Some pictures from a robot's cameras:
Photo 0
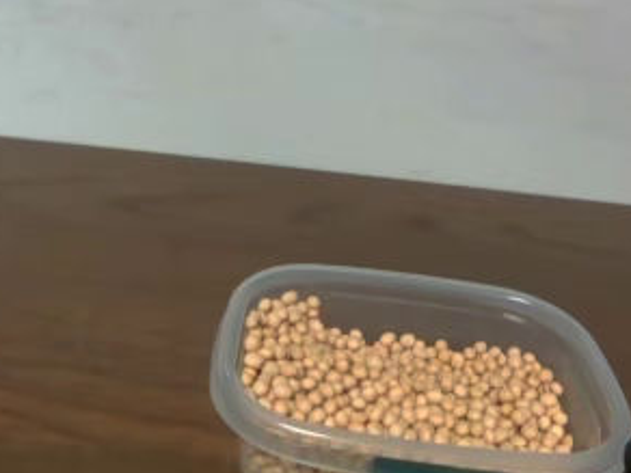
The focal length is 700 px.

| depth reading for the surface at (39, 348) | 0.37 m |
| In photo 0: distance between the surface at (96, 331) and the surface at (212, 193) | 0.20 m |
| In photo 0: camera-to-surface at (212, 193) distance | 0.56 m |
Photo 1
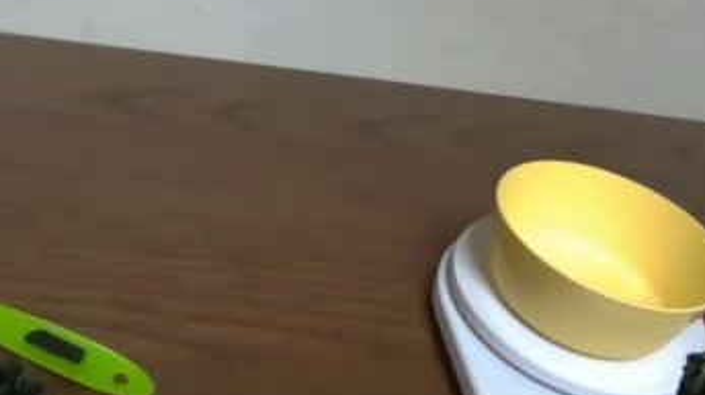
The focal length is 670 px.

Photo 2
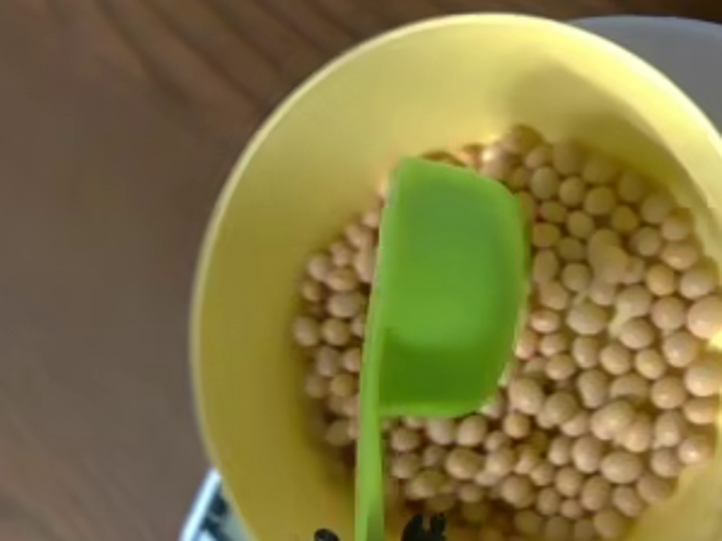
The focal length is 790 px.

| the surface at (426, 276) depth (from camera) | 0.12 m |
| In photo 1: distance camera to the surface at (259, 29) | 0.59 m |
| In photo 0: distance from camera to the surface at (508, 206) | 0.59 m |
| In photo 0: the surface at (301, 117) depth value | 0.59 m |
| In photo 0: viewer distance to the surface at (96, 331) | 0.39 m |
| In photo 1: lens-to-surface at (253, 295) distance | 0.36 m |
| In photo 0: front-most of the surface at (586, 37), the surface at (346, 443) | the surface at (346, 443) |
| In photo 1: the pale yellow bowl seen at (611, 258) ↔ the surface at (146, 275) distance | 0.26 m |
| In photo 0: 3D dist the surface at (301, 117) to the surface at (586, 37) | 0.22 m |
